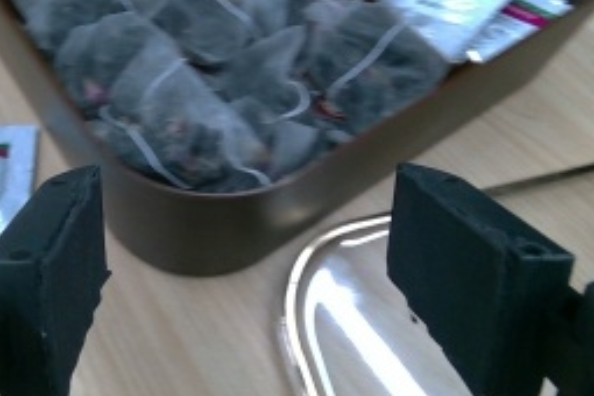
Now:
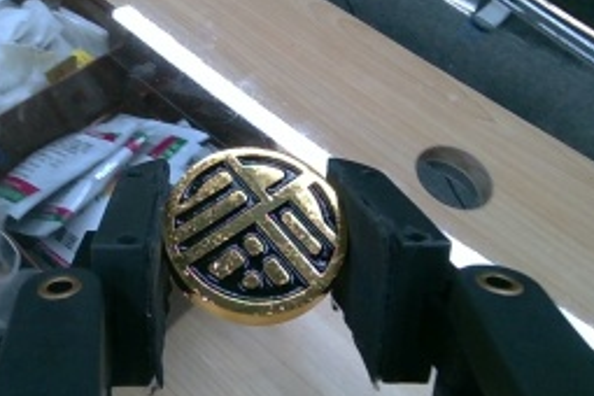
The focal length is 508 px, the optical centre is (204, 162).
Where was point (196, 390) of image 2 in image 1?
[496, 186]
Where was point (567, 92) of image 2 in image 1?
out of view
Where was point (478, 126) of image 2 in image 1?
out of view
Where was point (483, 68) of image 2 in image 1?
out of view
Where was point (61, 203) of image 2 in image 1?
out of view
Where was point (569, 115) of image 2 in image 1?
out of view
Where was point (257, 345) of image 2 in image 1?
[557, 161]
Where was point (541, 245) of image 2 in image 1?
out of view
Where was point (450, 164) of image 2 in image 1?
out of view
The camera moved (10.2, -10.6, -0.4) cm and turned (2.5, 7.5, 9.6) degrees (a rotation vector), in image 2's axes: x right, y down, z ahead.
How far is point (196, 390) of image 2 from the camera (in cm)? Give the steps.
In image 1: (496, 186)
Lens distortion: small
With the camera's turn undone = (496, 186) rotated by (-2.5, -7.5, -9.6) degrees = (415, 165)
Shift in y = 165 - 390 = -225 px
Pixels from centre = 165 - 162 = 3 px
Depth = (focal length * move down - pixels from centre * move ahead) / shift = (508 * (-10.6) - 3 * (-0.4)) / (-225) = (-5384.8 - (-1.2)) / (-225) = -5383.6 / (-225) = 23.9 cm
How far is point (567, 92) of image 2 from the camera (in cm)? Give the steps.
In image 1: out of view, so can't triangulate
Estimated depth: about 132.1 cm
